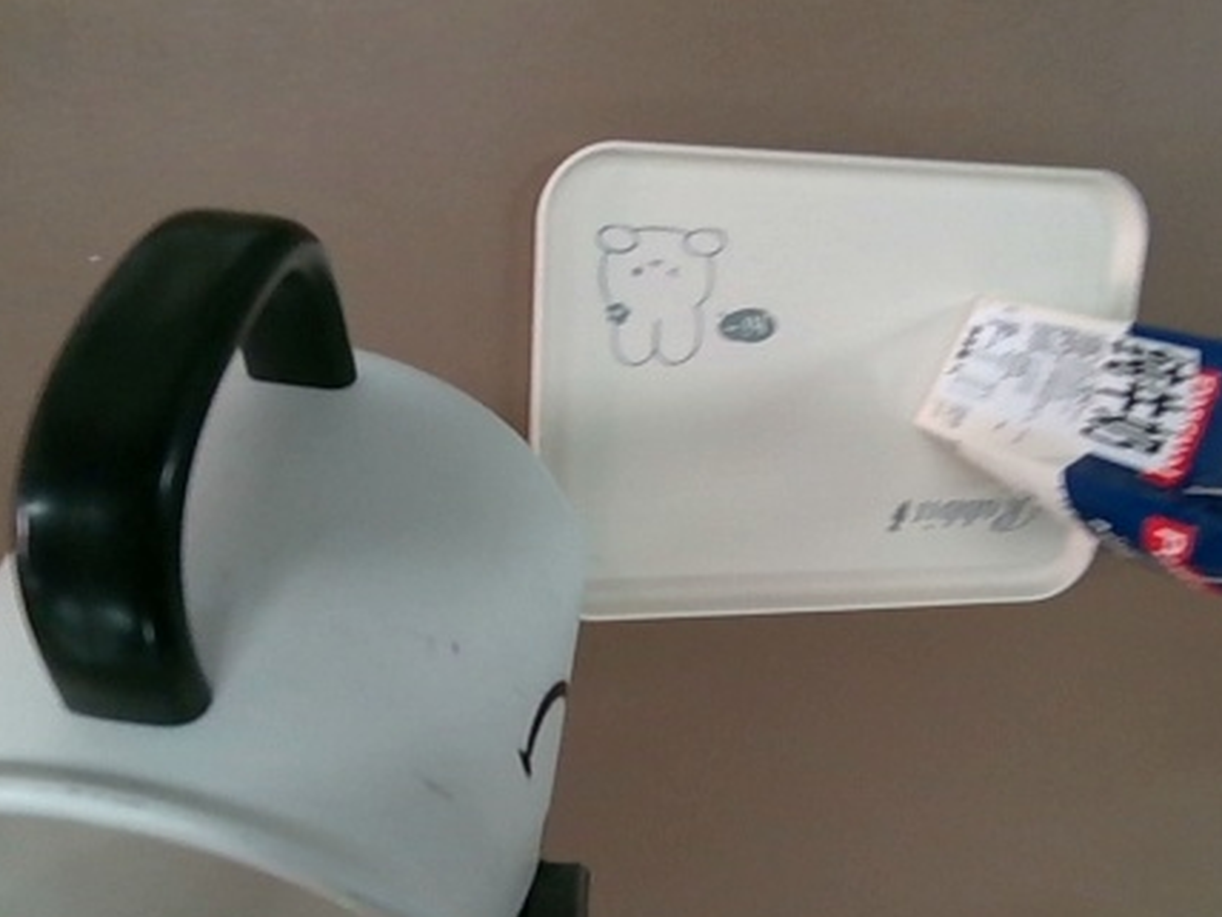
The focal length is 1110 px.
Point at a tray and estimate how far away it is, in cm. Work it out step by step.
Position in the image: (749, 309)
Endpoints: (829, 609), (844, 158)
Span in the image = √((844 - 829)² + (609 - 158)²) = 451 px
Real span ≈ 21.9 cm
Distance from the camera = focal length · real span / span in the image = 1110 · 21.9 / 451 = 53.9 cm
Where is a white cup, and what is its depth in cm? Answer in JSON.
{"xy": [55, 875], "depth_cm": 17.0}
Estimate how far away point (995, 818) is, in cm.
63.0
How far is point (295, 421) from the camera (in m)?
0.148
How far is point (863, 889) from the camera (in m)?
0.622
